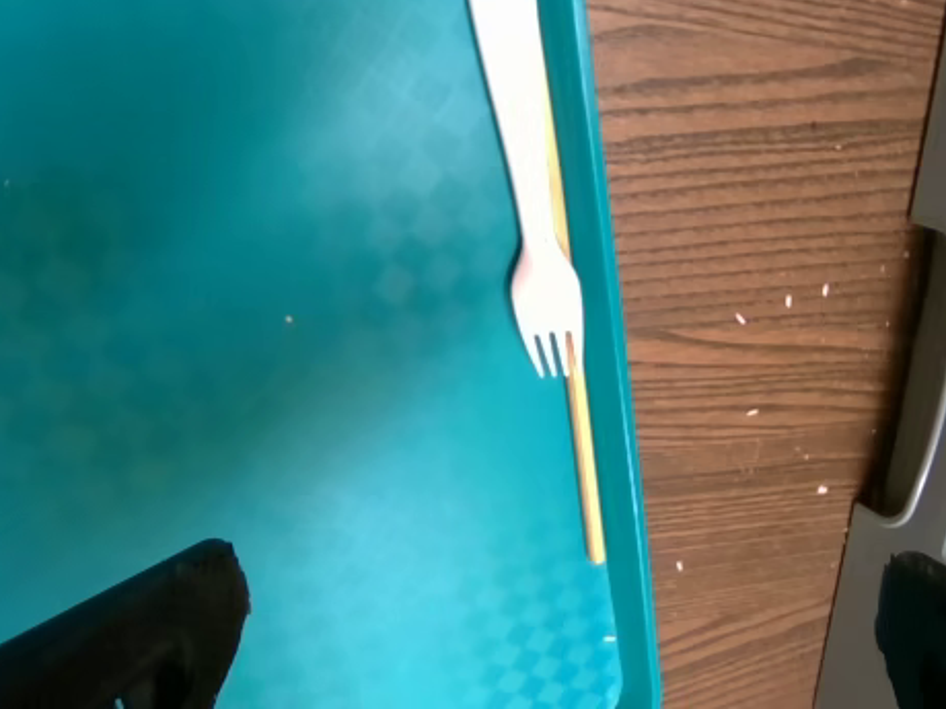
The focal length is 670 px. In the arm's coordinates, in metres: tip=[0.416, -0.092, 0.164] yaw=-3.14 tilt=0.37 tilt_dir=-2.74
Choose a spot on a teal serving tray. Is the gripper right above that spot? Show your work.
Teal serving tray: pixel (216, 360)
Going straight down, the gripper lands at: (410, 298)
Error right in the image ~ -0.067 m
Error up in the image ~ -0.017 m
Image right, in the arm's axes = (cos(yaw), sin(yaw)) = (cos(-3.14), sin(-3.14)) = (-1.000, -0.002)
Image up, in the arm's axes = (-sin(yaw), cos(yaw)) = (0.002, -1.000)
Move = error right * image right + error up * image up = -0.067 * (-1.000, -0.002) + (-0.017) * (0.002, -1.000) = (0.067, 0.017) m
New position = tip + move = (0.416, -0.092) + (0.067, 0.017) = (0.483, -0.075) m
Distance to move = sqrt(0.067**2 + 0.017**2) = 0.069 m
Lined up (within 0.02 m)? 0.069 >= 0.02, so no
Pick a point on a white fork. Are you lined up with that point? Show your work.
White fork: pixel (554, 286)
Going straight down, the gripper lands at: (410, 298)
Error right in the image ~ 0.051 m
Error up in the image ~ 0.004 m
Image right, in the arm's axes = (cos(yaw), sin(yaw)) = (cos(-3.14), sin(-3.14)) = (-1.000, -0.002)
Image up, in the arm's axes = (-sin(yaw), cos(yaw)) = (0.002, -1.000)
Move = error right * image right + error up * image up = 0.051 * (-1.000, -0.002) + 0.004 * (0.002, -1.000) = (-0.051, -0.004) m
New position = tip + move = (0.416, -0.092) + (-0.051, -0.004) = (0.365, -0.096) m
Distance to move = sqrt((-0.051)**2 + (-0.004)**2) = 0.051 m
Lined up (within 0.02 m)? 0.051 >= 0.02, so no
